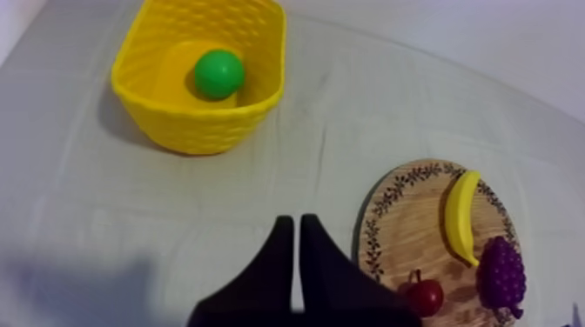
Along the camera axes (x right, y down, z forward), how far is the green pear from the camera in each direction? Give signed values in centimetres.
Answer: [-9.6, -12.1, 42.6]
